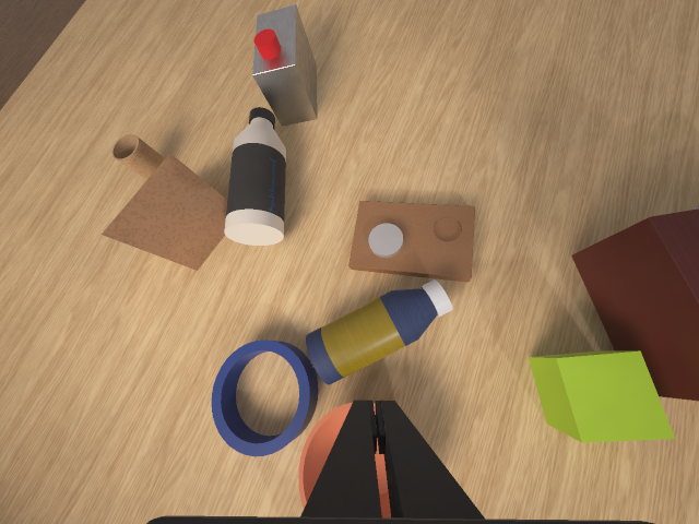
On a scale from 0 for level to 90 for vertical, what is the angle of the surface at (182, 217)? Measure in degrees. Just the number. 90
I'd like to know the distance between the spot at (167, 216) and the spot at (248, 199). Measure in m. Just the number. 0.077
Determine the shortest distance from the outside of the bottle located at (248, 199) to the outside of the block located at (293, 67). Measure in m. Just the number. 0.011
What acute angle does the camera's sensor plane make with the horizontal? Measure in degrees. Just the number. 21
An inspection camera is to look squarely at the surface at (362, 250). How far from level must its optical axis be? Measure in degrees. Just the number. 90
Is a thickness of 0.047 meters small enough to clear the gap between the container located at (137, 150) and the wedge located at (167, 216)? Nope.
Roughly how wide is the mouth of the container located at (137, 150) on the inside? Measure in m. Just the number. 0.035
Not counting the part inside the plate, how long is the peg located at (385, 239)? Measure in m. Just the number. 0.008
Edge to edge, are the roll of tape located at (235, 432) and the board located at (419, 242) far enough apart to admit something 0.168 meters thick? Nope.
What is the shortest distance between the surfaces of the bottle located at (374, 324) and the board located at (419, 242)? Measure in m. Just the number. 0.009
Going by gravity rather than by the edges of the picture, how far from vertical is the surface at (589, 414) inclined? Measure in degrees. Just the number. 90
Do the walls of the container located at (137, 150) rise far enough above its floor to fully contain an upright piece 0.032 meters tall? Yep.
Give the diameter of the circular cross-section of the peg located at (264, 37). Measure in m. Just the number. 0.024
